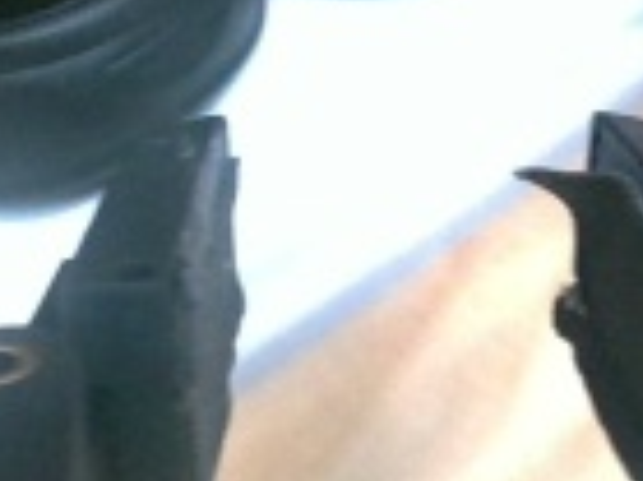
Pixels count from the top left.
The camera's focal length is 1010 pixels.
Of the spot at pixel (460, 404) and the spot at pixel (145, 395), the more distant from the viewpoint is the spot at pixel (460, 404).
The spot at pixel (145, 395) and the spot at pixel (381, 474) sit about 81 mm from each other.
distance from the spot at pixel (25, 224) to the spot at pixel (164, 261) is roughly 94 mm
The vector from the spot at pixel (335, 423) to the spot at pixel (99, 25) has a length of 68 mm.
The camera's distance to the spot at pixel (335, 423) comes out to 152 mm.
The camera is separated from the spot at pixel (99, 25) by 145 mm.
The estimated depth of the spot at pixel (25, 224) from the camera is 164 mm.
